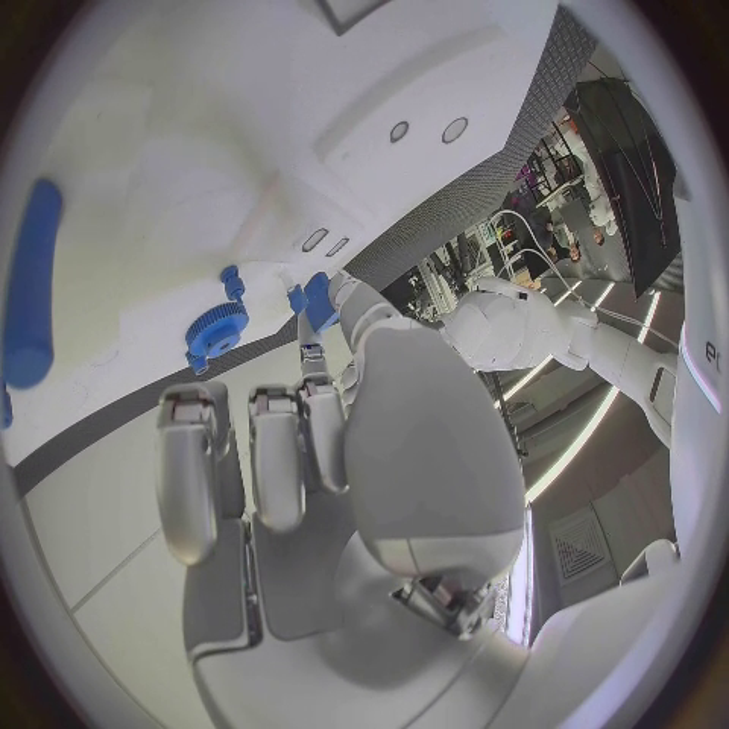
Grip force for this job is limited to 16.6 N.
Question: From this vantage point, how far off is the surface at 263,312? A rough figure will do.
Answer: 23 centimeters.

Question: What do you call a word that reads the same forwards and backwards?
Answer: A palindrome

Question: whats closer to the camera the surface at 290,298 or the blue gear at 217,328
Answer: The blue gear at 217,328.

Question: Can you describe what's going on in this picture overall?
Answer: A fisheye view shows a grey and white robotic hand in front of a pale work surface with several blue parts on it, including a toothed wheel. Another white robot arm reaches in from the right. Behind it is a busy indoor space with equipment, strips of light and a large dark panel or sheet.

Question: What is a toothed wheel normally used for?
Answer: It meshes with other toothed parts to pass on turning motion.

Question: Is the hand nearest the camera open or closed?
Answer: It looks partly open, with the fingers bent.

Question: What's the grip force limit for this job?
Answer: 16.6 N

